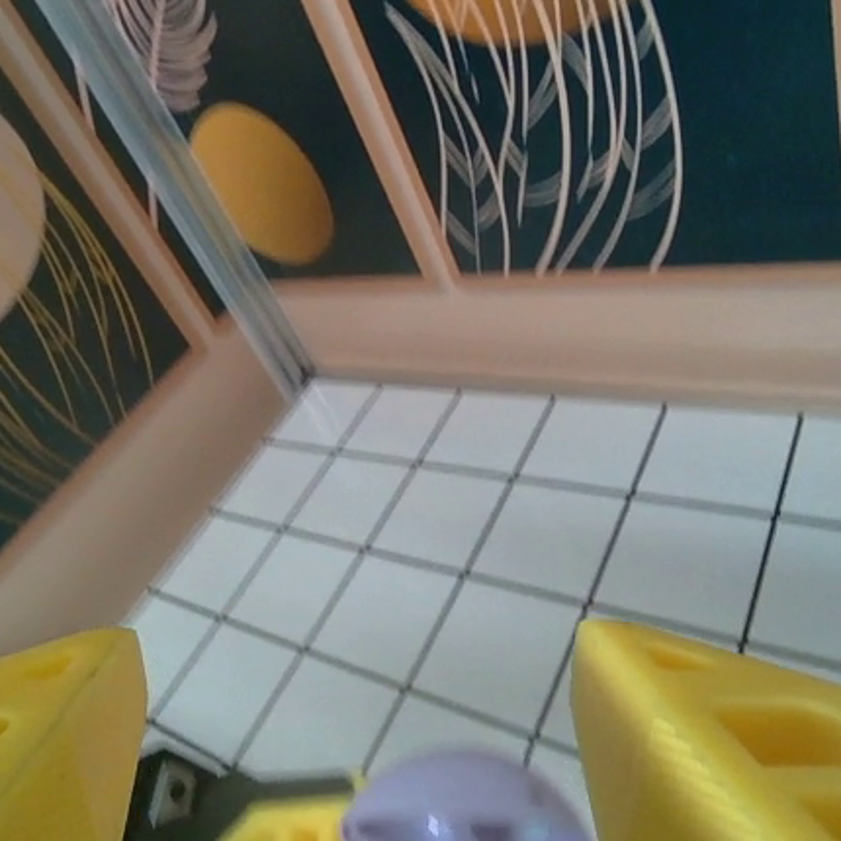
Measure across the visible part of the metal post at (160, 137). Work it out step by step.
True span ≈ 5.7 cm
Edges: (130, 155), (179, 127)
Span in the image = √((179 − 130)² + (155 − 127)²) = 56 px
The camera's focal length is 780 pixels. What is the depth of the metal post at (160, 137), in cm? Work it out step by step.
Distance from the camera = focal length × true span ÷ span in the image = 780 × 5.7 ÷ 56 = 79.4 cm
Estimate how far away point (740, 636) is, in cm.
47.6
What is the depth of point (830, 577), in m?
0.48
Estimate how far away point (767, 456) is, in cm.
56.3
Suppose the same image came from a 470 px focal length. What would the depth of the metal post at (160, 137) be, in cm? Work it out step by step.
Distance from the camera = focal length × true span ÷ span in the image = 470 × 5.7 ÷ 56 = 47.8 cm
